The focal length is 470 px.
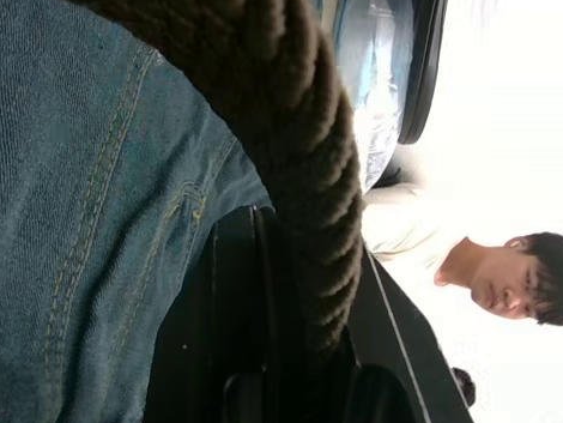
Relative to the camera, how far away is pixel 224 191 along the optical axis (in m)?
0.27

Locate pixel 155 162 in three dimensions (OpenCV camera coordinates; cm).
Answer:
(-5.6, -2.2, 20.7)

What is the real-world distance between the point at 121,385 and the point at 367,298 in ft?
0.52

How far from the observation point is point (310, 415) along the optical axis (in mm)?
63

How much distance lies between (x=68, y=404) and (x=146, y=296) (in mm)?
53

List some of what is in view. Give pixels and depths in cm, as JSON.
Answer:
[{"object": "person", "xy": [501, 265], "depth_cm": 97.1}]

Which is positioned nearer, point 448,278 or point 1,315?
point 1,315

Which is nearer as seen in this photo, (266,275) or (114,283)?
(266,275)

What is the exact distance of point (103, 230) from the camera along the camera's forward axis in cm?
17.8

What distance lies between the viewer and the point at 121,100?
183 mm

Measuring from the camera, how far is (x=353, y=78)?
0.54 m

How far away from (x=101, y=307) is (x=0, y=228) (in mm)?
56

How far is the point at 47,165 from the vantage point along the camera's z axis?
150 mm

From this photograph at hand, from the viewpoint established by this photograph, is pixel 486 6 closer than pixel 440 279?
Yes

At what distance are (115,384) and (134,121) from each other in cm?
10.7

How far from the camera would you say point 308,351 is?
0.06 meters

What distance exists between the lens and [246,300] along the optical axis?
6.5cm

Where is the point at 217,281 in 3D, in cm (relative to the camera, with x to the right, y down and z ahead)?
(-0.9, 1.0, 6.8)
